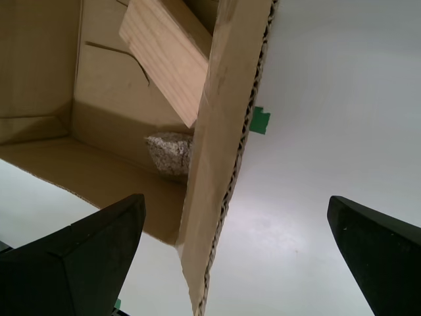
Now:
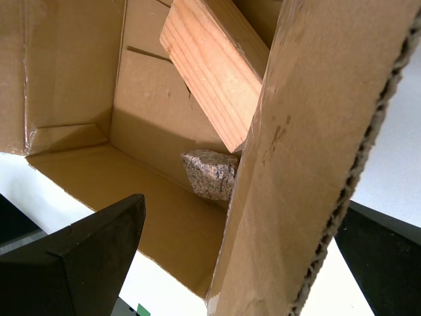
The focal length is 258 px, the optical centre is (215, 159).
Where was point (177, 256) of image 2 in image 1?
[148, 218]
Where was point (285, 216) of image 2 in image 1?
[227, 127]
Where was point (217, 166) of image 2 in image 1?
[177, 142]
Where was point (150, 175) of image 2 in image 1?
[115, 161]
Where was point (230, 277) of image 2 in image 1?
[195, 204]
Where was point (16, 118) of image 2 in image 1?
out of view
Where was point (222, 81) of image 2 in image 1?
[178, 66]
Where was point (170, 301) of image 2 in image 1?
[140, 282]
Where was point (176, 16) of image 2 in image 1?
[134, 11]
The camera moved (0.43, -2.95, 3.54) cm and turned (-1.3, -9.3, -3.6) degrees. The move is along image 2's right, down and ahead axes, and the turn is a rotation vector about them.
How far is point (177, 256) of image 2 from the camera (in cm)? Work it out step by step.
In image 1: (148, 218)
Lens distortion: small
With the camera's turn undone = (148, 218) rotated by (1.3, 9.3, 3.6) degrees = (188, 207)
Shift in y = 207 − 256 = -49 px
Pixels from centre = 207 − 159 = 48 px
Depth = (focal length × move down − pixels from centre × move ahead) / shift = (258 × (-2.95) − 48 × 3.54) / (-49) = (-761.1 − 169.92) / (-49) = -931.02 / (-49) = 19.0 cm
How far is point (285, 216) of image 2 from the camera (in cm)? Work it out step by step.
In image 1: (227, 127)
Lens distortion: small
With the camera's turn undone = (227, 127) rotated by (1.3, 9.3, 3.6) degrees = (272, 122)
Shift in y = 122 − 216 = -94 px
Pixels from centre = 122 − 159 = -37 px
Depth = (focal length × move down − pixels from centre × move ahead) / shift = (258 × (-2.95) − (-37) × 3.54) / (-94) = (-761.1 − (-130.98)) / (-94) = -630.12 / (-94) = 6.7 cm
